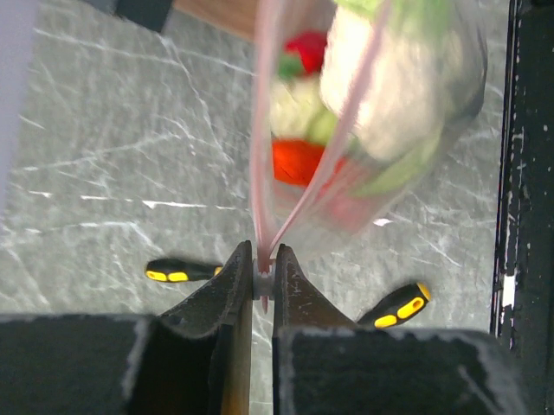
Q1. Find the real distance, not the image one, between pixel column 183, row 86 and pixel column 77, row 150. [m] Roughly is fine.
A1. 0.20 meters

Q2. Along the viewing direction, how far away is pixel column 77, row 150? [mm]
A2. 567 millimeters

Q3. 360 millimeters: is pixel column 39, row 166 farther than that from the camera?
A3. Yes

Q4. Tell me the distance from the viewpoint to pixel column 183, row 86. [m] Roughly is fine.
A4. 0.51 meters

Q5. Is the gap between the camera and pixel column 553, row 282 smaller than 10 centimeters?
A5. No

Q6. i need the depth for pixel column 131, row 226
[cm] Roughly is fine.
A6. 52 centimeters

